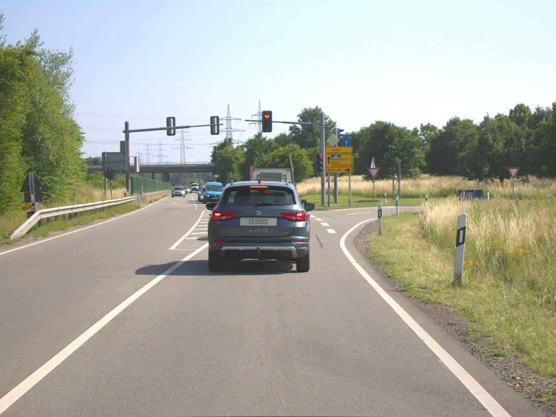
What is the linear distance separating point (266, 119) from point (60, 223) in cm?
3974

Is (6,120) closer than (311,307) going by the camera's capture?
No

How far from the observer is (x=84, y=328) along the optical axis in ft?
40.8

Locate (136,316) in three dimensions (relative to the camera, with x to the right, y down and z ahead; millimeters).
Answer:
(-1616, 1229, 13600)

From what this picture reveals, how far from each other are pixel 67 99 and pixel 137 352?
1868 inches

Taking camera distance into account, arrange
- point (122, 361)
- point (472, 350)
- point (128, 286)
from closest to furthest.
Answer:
1. point (122, 361)
2. point (472, 350)
3. point (128, 286)

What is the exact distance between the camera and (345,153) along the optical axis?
76.3 metres

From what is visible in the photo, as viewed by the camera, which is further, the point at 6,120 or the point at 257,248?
the point at 6,120

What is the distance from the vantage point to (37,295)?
53.3 feet

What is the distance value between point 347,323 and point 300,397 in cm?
466

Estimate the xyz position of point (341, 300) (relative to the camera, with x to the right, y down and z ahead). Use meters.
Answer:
(0.84, 1.20, 15.66)

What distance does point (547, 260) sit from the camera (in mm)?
21884

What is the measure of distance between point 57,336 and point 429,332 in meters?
3.79

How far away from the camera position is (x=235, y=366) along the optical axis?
1010 cm

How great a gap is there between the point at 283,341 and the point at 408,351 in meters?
1.35

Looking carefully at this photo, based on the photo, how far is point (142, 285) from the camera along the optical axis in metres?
17.7

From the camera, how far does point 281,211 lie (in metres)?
20.0

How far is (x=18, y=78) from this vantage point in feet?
148

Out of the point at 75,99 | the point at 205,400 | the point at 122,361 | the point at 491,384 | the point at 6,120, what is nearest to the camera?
the point at 205,400

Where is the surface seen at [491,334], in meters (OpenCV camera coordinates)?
(2.11, 1.24, 11.82)

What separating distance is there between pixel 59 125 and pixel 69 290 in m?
41.3

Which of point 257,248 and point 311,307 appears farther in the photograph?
point 257,248

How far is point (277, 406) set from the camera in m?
8.19
